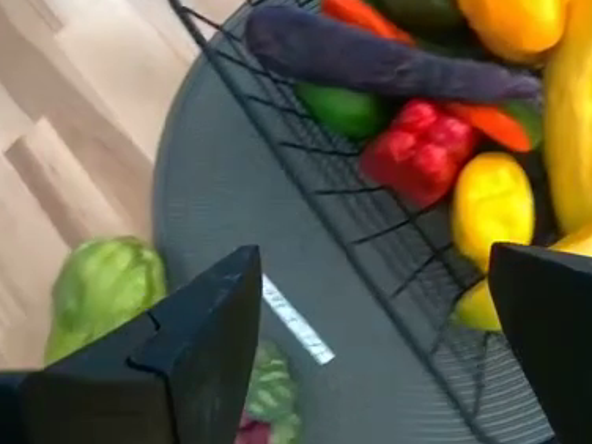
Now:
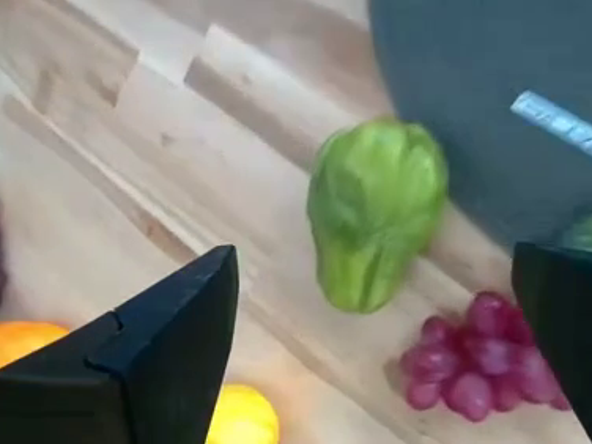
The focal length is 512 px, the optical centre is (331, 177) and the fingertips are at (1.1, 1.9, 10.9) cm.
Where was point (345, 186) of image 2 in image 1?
[75, 283]
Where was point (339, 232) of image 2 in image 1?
[63, 315]
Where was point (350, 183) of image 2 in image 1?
[78, 281]
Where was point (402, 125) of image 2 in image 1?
[136, 248]
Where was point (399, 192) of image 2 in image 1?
[111, 297]
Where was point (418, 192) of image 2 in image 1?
[126, 300]
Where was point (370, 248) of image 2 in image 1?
[80, 333]
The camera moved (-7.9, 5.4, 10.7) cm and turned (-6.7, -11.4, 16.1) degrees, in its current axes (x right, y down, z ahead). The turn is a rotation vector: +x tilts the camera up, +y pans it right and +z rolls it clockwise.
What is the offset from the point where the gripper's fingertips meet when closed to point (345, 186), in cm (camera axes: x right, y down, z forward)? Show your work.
Match in image 1: (75, 283)
Lens distortion: small
Without the rotation = (75, 283) rotated by (6.7, 11.4, -16.1) degrees = (222, 264)
Disparity in x = 222 - 345 = -123 px
Pixels from centre = 222 - 331 = -109 px
Depth = (focal length * move right - pixels from centre * move ahead) / disparity = (512 * (-7.9) - (-109) * 10.7) / (-123) = (-4044.8 - (-1166.3)) / (-123) = -2878.5 / (-123) = 23.4 cm
Right of the camera = (x - centre x) * depth / focal length = (345 - 331) * 23.4 / 512 = 0.6 cm
Down from the camera = (y - centre y) * depth / focal length = (186 - 177) * 23.4 / 512 = 0.4 cm
Offset = (right, down, depth) - fingertips = (0.6, 0.4, 23.4) - (1.1, 1.9, 10.9) = (-0.5, -1.5, 12.5) cm
Between the fingers? no
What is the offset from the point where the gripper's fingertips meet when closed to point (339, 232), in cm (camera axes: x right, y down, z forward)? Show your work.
Match in image 1: (63, 315)
Lens distortion: small
Without the rotation = (63, 315) rotated by (6.7, 11.4, -16.1) degrees = (221, 294)
Disparity in x = 221 - 339 = -118 px
Pixels from centre = 221 - 331 = -110 px
Depth = (focal length * move right - pixels from centre * move ahead) / disparity = (512 * (-7.9) - (-110) * 10.7) / (-118) = (-4044.8 - (-1177)) / (-118) = -2867.8 / (-118) = 24.3 cm
Right of the camera = (x - centre x) * depth / focal length = (339 - 331) * 24.3 / 512 = 0.4 cm
Down from the camera = (y - centre y) * depth / focal length = (232 - 177) * 24.3 / 512 = 2.6 cm
Offset = (right, down, depth) - fingertips = (0.4, 2.6, 24.3) - (1.1, 1.9, 10.9) = (-0.7, 0.7, 13.4) cm
Between the fingers? no
